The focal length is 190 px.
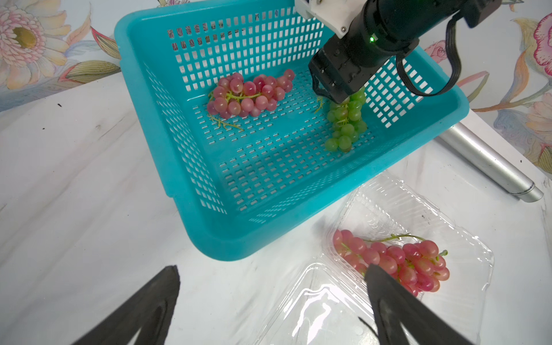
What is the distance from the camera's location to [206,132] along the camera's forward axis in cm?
28.3

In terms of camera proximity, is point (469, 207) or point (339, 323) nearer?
point (339, 323)

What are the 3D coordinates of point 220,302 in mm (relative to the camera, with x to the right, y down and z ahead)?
(-57, 135, 207)

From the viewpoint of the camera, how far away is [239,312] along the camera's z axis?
207 millimetres

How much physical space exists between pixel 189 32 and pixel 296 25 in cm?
16.3

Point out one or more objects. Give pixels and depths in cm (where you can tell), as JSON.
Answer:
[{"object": "open clear container", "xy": [316, 311]}, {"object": "metal cylinder", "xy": [490, 161], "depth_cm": 31.6}]

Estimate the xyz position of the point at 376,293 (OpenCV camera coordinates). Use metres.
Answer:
(0.047, 0.053, 0.087)

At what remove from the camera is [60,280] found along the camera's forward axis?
19.3 cm

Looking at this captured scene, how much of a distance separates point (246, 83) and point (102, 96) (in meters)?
0.208

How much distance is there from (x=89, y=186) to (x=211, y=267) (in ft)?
0.562

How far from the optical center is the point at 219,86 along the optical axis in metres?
0.271

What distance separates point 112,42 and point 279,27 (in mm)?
241

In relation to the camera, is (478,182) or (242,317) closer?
(242,317)

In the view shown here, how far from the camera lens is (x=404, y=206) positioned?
0.288 m

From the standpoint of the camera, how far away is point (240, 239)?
138 millimetres

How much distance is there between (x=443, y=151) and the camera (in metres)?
0.342

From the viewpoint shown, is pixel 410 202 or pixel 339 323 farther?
pixel 410 202

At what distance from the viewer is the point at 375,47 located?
0.182 m
